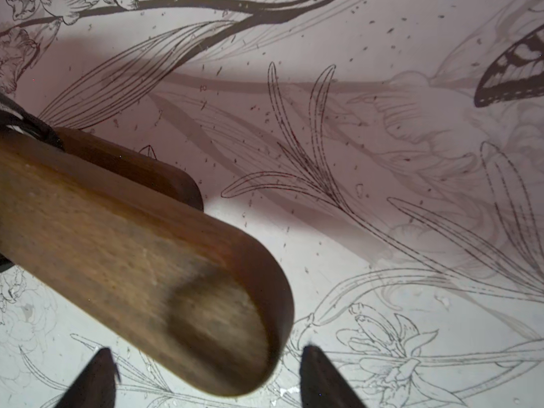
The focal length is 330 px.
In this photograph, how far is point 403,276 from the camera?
169 mm

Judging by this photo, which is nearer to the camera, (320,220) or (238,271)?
(238,271)

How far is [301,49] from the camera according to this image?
0.174 metres

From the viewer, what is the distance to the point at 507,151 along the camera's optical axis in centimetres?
15.8

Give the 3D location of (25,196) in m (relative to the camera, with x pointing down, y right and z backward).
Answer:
(-0.003, -0.096, -0.115)

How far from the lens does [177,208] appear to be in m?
0.110

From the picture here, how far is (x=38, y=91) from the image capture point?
218 millimetres

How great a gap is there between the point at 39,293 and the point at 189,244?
0.199 m

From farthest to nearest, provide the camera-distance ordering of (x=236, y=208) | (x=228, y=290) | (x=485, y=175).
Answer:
(x=236, y=208), (x=485, y=175), (x=228, y=290)

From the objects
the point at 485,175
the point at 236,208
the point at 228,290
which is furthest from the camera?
the point at 236,208

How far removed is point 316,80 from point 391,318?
11.1 cm

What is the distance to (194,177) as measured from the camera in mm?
191

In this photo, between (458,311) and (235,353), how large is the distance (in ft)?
0.359

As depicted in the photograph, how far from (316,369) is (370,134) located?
0.360ft

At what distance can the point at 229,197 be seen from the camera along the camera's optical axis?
18.7 cm

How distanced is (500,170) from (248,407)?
15.9 centimetres

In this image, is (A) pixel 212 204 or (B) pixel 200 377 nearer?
(B) pixel 200 377

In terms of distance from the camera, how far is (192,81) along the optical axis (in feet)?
0.620

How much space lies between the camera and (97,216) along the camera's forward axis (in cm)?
10.7

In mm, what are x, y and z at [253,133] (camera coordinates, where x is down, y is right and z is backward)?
(-36, -11, -182)

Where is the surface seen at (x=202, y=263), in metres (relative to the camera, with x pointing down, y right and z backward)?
(0.016, -0.021, -0.098)

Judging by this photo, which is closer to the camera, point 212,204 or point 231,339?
point 231,339
